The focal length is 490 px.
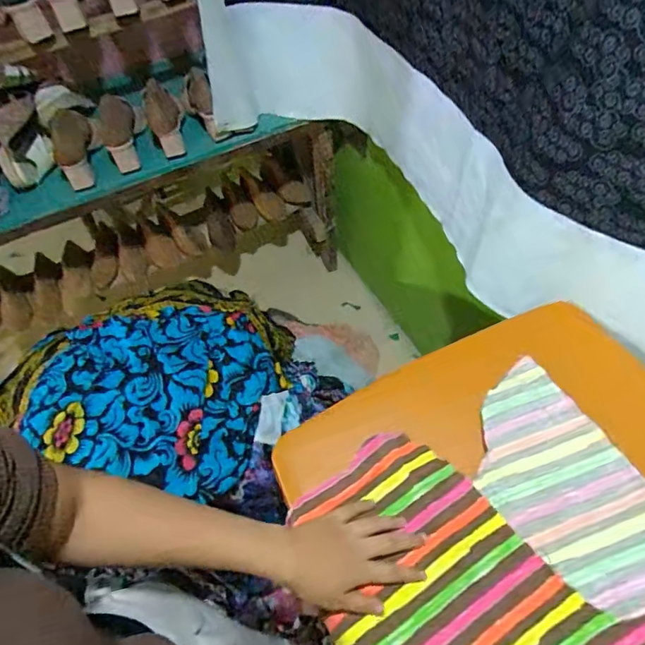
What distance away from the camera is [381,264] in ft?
5.13

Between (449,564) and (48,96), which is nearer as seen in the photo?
(449,564)

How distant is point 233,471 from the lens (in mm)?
718

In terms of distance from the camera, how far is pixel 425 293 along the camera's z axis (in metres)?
1.57

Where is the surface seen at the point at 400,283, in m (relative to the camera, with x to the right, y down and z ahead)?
(0.250, -0.126, 1.581)

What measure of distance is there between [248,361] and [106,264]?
846mm

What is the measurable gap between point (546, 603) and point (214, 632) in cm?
33.8

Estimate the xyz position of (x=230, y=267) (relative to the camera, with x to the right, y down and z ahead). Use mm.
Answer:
(-308, -186, 1651)

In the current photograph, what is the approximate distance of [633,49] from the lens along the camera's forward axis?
442mm

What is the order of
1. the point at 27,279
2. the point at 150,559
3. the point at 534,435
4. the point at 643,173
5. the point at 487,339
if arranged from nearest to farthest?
the point at 150,559 < the point at 643,173 < the point at 534,435 < the point at 487,339 < the point at 27,279

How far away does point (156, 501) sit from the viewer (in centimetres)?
41.4

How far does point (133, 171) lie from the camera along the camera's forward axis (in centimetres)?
105.4

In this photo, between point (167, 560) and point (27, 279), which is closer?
point (167, 560)

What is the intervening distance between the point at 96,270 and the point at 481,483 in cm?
124.3

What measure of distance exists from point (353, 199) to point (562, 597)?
1098mm

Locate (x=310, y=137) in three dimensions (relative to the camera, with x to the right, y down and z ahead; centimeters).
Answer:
(-2.9, -46.6, 123.9)

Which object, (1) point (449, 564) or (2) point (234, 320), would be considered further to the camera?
(2) point (234, 320)

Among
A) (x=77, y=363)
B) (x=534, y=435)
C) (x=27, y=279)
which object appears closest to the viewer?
(x=534, y=435)

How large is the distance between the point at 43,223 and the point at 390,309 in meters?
1.02

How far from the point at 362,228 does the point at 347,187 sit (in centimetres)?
16.3

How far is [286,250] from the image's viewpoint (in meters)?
1.68

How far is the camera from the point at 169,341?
2.615 ft

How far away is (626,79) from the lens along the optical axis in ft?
1.51
